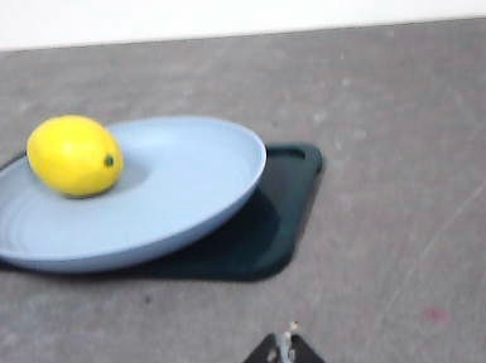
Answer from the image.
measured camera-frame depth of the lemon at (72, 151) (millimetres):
385
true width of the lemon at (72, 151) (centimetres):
6.5
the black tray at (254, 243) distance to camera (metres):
0.348
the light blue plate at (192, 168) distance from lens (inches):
16.9
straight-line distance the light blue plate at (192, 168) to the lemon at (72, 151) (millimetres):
86
